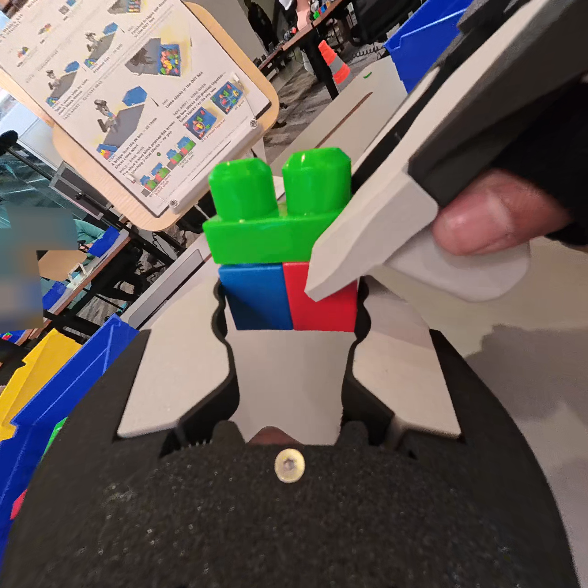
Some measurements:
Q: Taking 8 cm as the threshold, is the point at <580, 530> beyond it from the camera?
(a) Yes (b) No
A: (a)
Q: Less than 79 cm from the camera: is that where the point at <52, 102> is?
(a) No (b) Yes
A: (b)
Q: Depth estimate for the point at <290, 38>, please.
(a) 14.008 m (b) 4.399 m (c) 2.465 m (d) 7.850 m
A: (c)
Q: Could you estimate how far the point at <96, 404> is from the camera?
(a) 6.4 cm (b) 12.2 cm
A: (a)
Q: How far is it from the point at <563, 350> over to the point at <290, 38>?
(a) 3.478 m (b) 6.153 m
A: (a)
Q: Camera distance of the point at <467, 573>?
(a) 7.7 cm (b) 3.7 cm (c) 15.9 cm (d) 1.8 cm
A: (b)
